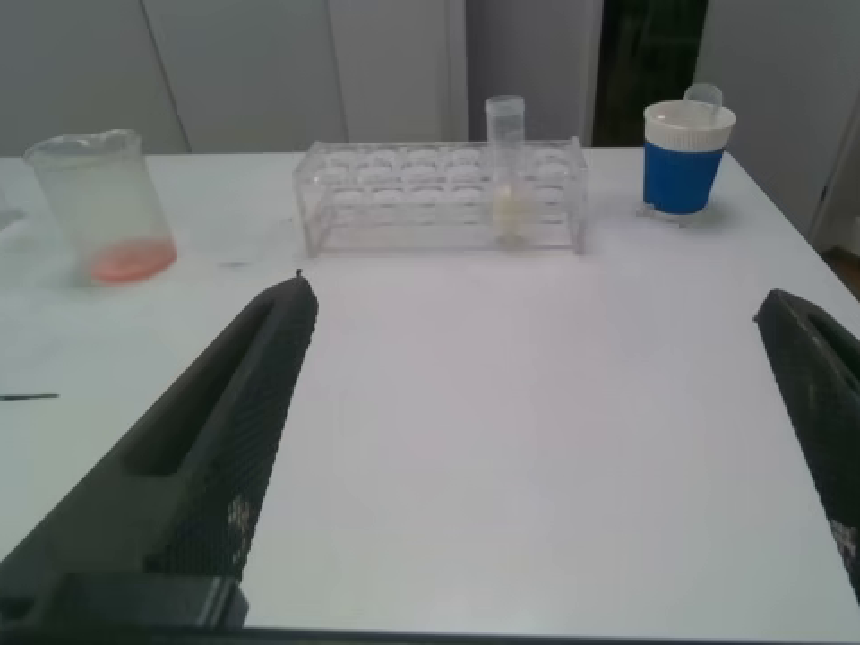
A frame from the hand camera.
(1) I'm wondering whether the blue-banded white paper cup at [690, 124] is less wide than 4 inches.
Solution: yes
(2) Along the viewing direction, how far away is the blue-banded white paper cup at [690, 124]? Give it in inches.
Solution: about 20.0 inches
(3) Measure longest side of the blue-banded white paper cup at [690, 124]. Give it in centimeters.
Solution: about 11.0 centimeters
